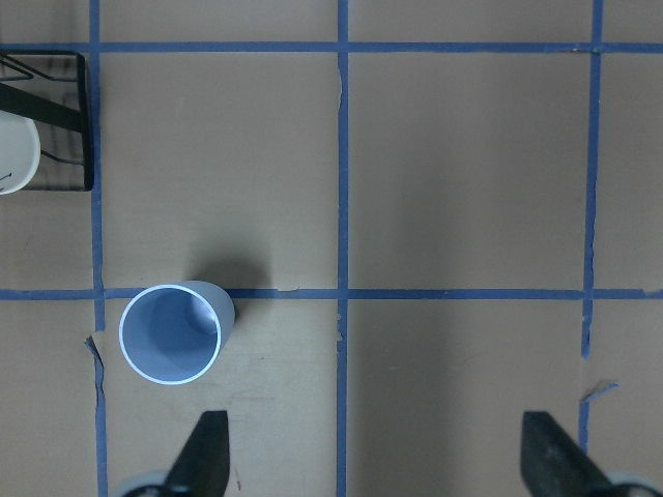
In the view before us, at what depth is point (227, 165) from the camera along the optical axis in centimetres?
46.7

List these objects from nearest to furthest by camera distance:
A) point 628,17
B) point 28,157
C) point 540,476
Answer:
point 540,476 < point 28,157 < point 628,17

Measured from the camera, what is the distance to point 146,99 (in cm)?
46.5

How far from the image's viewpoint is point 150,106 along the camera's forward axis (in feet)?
1.53

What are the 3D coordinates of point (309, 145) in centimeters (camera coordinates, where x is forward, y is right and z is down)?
(46.6, -2.6, -9.9)

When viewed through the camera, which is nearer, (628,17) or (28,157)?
(28,157)

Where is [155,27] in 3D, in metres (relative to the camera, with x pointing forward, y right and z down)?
(0.461, -0.174, -0.212)

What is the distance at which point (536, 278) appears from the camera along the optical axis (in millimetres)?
471

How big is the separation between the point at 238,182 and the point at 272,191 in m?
0.03

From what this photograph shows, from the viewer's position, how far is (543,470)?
0.428 feet

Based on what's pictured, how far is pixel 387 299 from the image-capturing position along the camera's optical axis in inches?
18.62

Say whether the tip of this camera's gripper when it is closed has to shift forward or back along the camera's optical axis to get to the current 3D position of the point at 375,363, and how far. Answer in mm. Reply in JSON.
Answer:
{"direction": "forward", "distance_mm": 316}

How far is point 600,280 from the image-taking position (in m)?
0.47

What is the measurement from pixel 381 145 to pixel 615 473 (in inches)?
15.93

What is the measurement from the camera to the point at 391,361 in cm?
47.6

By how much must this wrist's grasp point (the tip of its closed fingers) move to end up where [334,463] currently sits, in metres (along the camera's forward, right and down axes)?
(0.321, -0.014, 0.159)

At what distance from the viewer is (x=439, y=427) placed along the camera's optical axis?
0.48m

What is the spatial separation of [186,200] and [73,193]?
0.369 feet

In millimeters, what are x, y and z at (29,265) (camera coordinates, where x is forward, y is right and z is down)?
(474, -304, 18)

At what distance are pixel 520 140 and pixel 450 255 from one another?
0.13 metres

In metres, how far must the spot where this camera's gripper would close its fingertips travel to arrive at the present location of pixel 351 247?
0.32

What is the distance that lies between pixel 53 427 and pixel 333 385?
28.6cm

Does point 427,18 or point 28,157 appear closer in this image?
point 28,157

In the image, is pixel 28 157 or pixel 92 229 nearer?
pixel 28 157

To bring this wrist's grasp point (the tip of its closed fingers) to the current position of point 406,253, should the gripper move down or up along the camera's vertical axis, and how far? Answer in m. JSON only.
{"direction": "up", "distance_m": 0.053}

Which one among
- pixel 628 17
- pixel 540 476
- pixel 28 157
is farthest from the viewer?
pixel 628 17

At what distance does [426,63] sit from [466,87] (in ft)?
0.15
